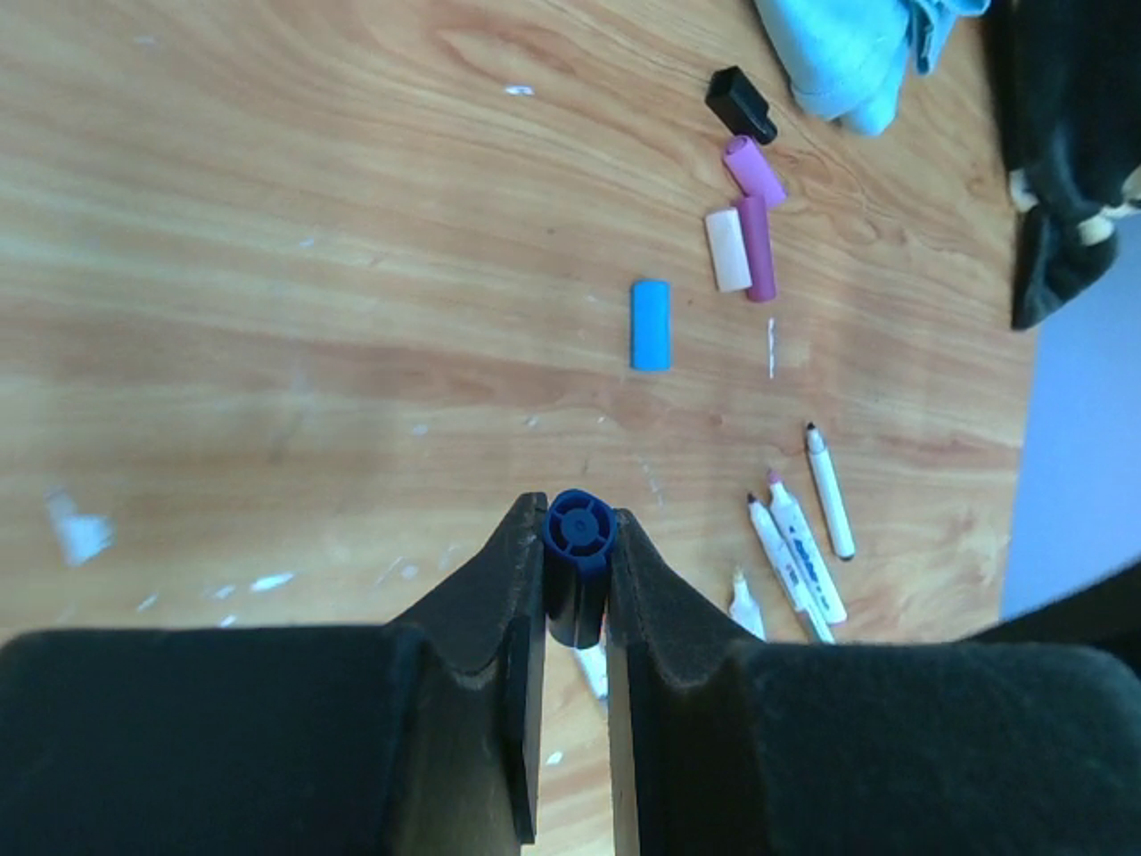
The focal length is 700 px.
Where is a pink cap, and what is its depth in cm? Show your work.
Position in the image: (746, 161)
Opposite edges: (732, 139), (773, 207)
Size in pixels = sqrt((773 - 732)**2 + (207 - 139)**2) = 79 px
True size ~ 3.1 cm
Depth = focal length * true size / size in pixels = 700 * 3.1 / 79 = 27.5 cm
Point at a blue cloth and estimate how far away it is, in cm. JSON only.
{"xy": [845, 52], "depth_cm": 26.6}
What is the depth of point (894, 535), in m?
0.413
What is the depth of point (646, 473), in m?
0.259
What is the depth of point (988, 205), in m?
0.454
